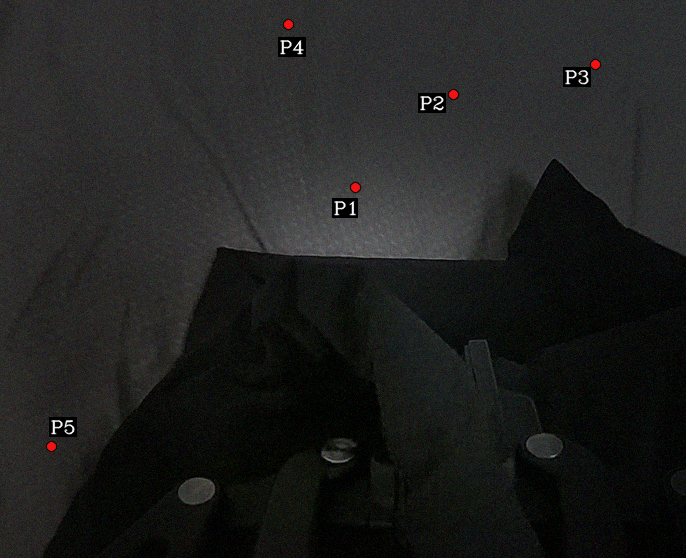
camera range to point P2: 32 centimetres
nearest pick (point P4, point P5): point P5
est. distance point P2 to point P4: 13 centimetres
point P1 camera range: 30 centimetres
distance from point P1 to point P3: 27 centimetres
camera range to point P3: 36 centimetres
